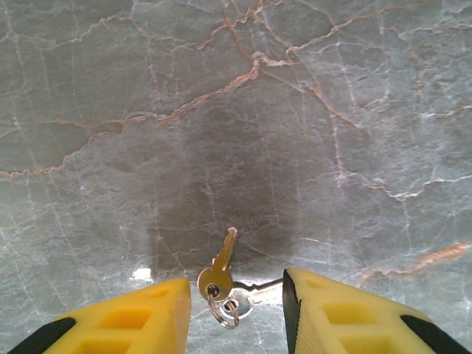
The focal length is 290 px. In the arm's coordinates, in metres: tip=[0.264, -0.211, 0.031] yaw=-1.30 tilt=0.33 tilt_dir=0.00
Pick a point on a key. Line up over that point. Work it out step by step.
Key: at (215, 279)
Where the gripper would land: (231, 259)
Error right in the picture ≈ -0.007 m
Error up in the picture ≈ -0.009 m
Picture right, in the arm's axes = (cos(yaw), sin(yaw)) = (cos(-1.30), sin(-1.30)) = (0.267, -0.964)
Picture up, in the arm's axes = (-sin(yaw), cos(yaw)) = (0.964, 0.267)
Move = error right × picture right + error up × picture up = -0.007 × (0.267, -0.964) + (-0.009) × (0.964, 0.267) = (-0.011, 0.004) m
New position = tip + move = (0.264, -0.211) + (-0.011, 0.004) = (0.253, -0.207) m
Length of the move = √((-0.011)² + 0.004²) = 0.012 m
Lined up already (within 0.02 m)? 0.012 < 0.02, so yes
